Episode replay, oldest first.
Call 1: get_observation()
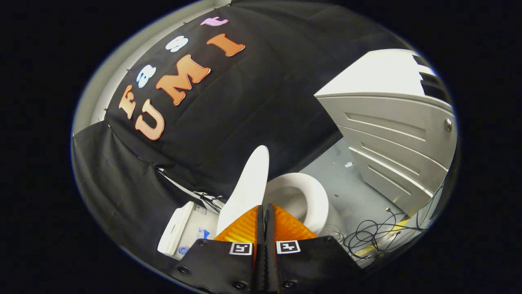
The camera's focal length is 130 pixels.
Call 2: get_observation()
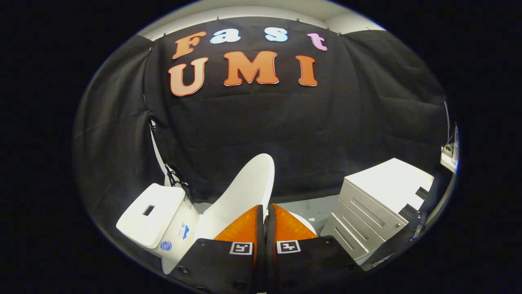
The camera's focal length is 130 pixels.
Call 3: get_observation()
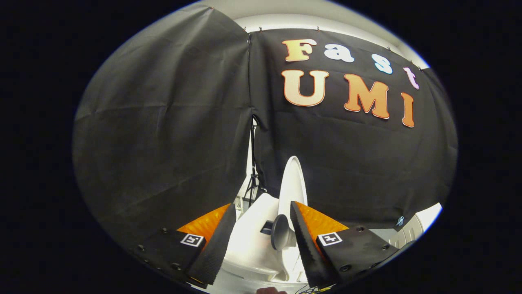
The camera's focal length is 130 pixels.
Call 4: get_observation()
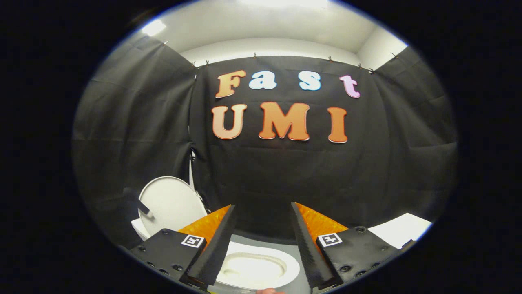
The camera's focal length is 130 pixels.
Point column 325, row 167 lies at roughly 99.3 centimeters from the camera.
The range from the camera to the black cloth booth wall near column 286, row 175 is 107.2 centimeters.
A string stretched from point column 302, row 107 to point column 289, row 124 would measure 20.6 centimeters.
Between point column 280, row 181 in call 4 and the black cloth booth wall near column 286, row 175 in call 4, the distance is 7.3 centimeters.
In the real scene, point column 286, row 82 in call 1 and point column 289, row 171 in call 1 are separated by 103.5 centimeters, point to point.
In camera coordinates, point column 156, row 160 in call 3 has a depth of 39.5 centimeters.
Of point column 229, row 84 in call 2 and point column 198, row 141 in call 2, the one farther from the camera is point column 198, row 141 in call 2.
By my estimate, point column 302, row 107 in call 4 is 100.0 centimeters from the camera.
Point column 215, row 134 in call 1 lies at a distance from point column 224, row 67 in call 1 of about 64.5 centimeters.
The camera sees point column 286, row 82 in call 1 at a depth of 95.5 centimeters.
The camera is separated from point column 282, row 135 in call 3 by 113.1 centimeters.
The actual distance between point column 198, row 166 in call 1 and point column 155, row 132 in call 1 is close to 58.1 centimeters.
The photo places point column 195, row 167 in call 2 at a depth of 115.0 centimeters.
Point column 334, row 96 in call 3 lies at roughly 81.9 centimeters from the camera.
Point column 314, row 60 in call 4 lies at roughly 94.9 centimeters from the camera.
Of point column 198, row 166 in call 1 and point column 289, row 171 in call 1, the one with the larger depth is point column 289, row 171 in call 1.
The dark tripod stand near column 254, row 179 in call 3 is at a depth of 144.8 centimeters.
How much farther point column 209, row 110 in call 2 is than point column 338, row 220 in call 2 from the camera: 30.0 centimeters.
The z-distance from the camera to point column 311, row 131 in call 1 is 124.5 centimeters.
